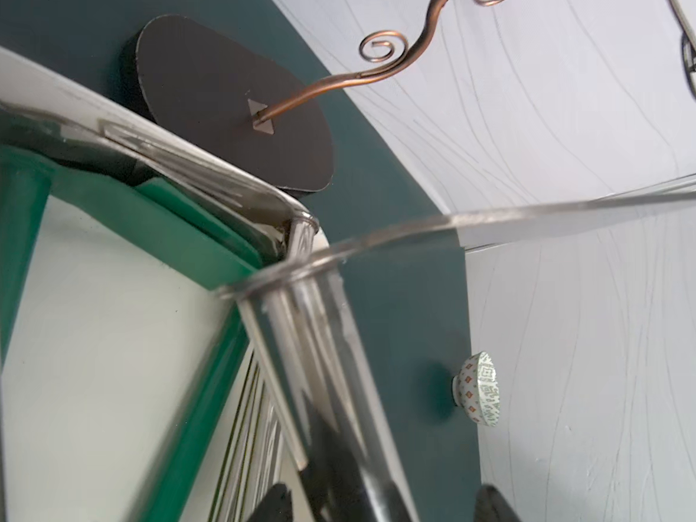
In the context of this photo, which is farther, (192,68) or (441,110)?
(441,110)

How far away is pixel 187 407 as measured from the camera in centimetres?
26.4

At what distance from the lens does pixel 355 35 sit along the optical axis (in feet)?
1.645

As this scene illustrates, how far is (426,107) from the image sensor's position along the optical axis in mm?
589

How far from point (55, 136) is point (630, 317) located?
0.829m

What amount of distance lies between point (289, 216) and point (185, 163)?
0.253ft

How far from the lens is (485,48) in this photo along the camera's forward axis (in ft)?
1.673

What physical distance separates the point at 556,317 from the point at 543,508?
325 mm

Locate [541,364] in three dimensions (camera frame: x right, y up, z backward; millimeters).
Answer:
(377, -189, -730)

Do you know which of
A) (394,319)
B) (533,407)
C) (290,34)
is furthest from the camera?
(533,407)

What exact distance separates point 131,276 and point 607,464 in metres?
0.755

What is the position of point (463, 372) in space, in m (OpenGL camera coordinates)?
(0.191, -0.172, -0.629)

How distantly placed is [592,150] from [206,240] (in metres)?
0.667

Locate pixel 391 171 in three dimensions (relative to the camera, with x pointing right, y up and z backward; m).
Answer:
(0.070, 0.129, -0.619)

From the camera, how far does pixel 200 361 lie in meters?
0.283

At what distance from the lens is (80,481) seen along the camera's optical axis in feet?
0.696

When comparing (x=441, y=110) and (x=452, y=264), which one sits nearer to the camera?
(x=441, y=110)

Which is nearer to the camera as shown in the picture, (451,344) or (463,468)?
(463,468)

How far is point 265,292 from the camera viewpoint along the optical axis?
0.065 metres

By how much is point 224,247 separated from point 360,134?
352mm

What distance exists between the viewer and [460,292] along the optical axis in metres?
0.790

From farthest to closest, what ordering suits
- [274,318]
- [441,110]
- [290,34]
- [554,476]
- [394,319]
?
[554,476], [441,110], [394,319], [290,34], [274,318]

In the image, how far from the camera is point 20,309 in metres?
0.210
